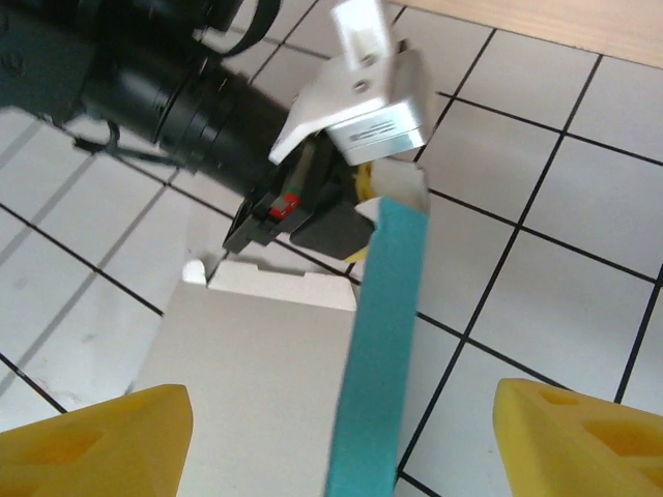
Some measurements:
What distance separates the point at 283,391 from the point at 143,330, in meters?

0.130

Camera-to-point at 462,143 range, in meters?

0.357

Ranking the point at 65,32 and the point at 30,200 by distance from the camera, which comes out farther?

point at 30,200

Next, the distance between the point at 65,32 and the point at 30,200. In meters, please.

0.335

